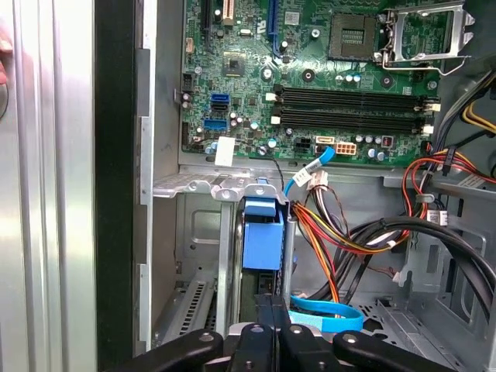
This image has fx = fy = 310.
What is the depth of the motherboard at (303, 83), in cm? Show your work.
True span ≈ 24.1 cm
Endpoints: (182, 83), (438, 83)
Apparent span = 438 - 182 = 256 px
Distance = focal length * true span / apparent span = 310 * 24.1 / 256 = 29.2 cm
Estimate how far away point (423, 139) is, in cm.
29.5
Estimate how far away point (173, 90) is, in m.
0.274
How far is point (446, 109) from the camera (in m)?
0.298
